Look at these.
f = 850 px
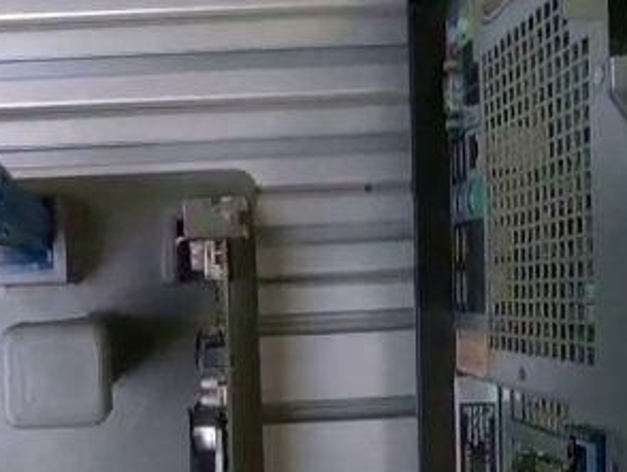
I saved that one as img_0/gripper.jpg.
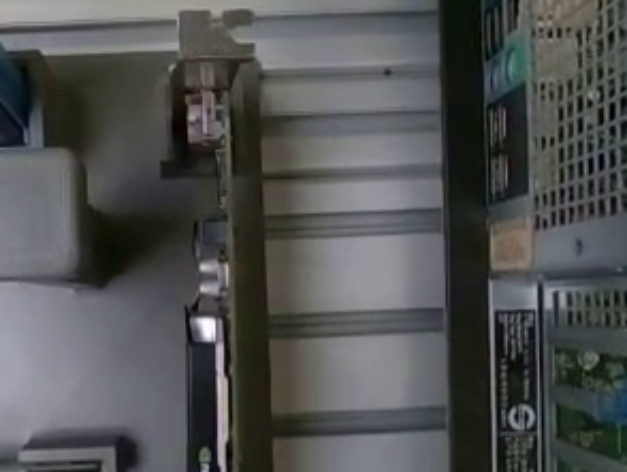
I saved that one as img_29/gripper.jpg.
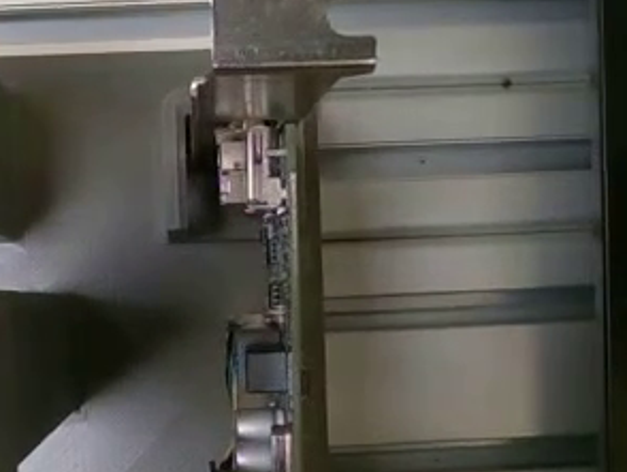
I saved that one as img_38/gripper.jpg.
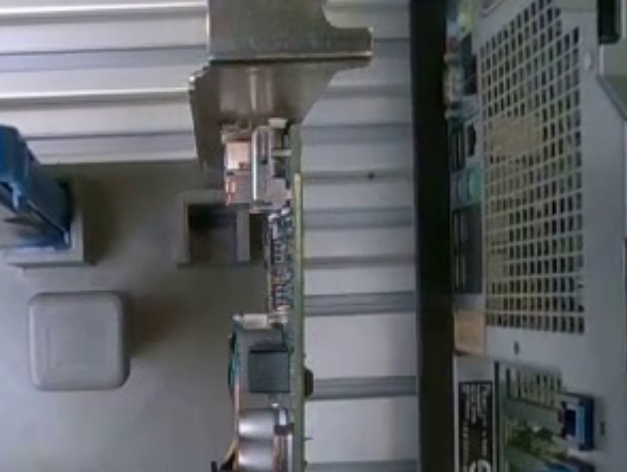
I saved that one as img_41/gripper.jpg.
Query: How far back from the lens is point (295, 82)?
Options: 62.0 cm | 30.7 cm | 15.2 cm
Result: 15.2 cm
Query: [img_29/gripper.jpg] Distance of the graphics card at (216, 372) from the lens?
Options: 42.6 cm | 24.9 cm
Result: 24.9 cm
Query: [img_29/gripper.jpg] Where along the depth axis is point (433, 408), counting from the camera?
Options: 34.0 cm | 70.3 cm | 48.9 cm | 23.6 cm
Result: 34.0 cm
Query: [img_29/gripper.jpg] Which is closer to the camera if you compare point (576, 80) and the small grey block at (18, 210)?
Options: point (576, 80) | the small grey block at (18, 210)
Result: the small grey block at (18, 210)
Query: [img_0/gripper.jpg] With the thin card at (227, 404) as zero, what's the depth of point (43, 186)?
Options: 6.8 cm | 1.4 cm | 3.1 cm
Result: 6.8 cm
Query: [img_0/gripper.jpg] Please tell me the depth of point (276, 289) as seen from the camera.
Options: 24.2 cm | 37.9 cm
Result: 37.9 cm
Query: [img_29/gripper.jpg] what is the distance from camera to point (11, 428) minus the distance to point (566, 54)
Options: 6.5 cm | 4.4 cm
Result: 4.4 cm
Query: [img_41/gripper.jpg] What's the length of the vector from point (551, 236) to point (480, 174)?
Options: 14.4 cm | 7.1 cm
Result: 7.1 cm
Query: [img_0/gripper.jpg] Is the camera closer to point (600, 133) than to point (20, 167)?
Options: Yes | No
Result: Yes
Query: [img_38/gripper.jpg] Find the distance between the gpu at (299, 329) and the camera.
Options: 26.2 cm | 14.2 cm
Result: 14.2 cm
